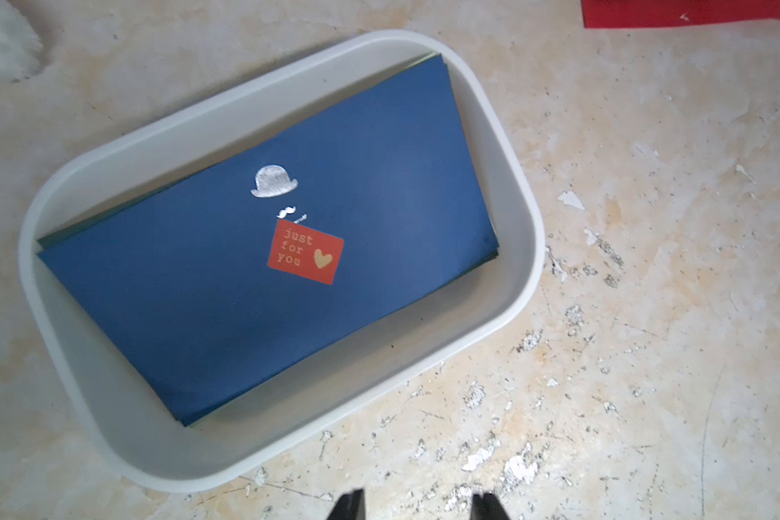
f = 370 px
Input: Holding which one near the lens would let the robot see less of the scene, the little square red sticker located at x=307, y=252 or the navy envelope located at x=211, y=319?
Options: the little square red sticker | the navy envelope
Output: the navy envelope
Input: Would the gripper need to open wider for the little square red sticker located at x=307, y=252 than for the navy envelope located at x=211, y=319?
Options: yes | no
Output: no
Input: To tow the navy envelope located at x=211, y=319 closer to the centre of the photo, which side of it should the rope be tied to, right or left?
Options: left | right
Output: right
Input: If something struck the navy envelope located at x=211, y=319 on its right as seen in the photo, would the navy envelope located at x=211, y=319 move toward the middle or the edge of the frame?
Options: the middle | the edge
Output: the edge
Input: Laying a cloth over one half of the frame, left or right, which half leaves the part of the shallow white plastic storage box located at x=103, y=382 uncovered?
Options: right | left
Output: right
